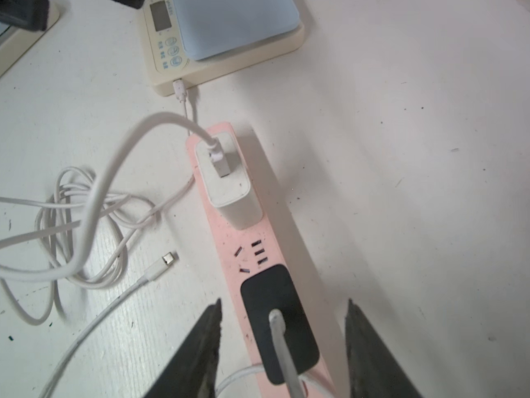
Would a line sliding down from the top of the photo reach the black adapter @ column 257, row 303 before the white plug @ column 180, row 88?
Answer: no
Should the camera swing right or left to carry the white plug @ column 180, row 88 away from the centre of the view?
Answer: right
